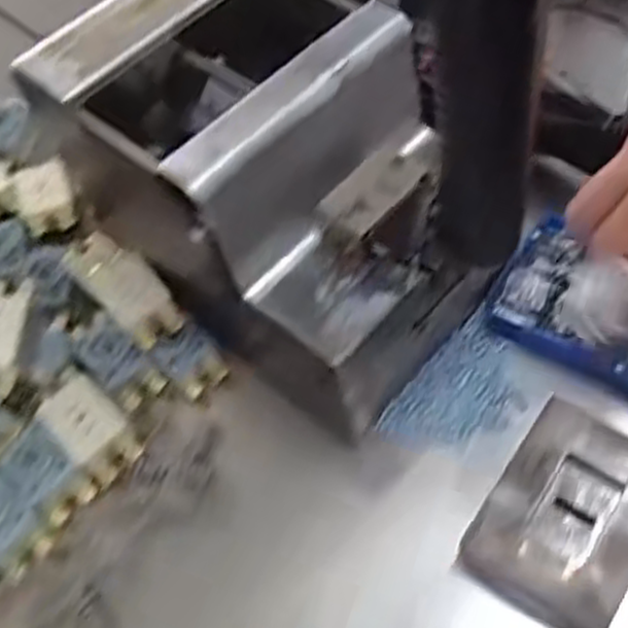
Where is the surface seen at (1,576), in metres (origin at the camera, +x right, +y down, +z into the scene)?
(-0.135, 0.113, 0.391)

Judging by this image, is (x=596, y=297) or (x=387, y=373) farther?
(x=387, y=373)

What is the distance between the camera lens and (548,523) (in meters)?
0.34

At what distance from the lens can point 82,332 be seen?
1.454 feet

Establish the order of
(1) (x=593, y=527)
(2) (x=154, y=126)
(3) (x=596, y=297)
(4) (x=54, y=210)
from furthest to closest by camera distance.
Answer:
(4) (x=54, y=210), (2) (x=154, y=126), (1) (x=593, y=527), (3) (x=596, y=297)

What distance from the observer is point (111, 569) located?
37.5cm

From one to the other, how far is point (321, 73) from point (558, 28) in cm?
32.2

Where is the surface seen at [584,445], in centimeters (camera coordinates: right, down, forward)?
(11.7, 5.6, 35.0)

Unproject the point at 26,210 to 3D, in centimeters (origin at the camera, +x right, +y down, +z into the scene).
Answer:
(-15.8, -5.9, 47.7)

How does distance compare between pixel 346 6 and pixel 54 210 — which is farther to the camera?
pixel 54 210

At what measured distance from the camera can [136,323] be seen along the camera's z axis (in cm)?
41.5

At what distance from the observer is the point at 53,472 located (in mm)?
399

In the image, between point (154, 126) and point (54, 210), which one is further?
point (54, 210)

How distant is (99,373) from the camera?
0.42 meters

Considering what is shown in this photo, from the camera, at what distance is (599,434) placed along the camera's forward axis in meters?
0.35

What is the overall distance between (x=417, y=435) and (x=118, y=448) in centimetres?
13.9

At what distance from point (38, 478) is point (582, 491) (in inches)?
9.58

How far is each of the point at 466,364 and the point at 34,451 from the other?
20.7 cm

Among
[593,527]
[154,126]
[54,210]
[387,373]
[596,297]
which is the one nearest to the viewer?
[596,297]

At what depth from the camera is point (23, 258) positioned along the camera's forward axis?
464mm

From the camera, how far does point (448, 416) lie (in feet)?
1.29

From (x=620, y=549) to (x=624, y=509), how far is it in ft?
0.05
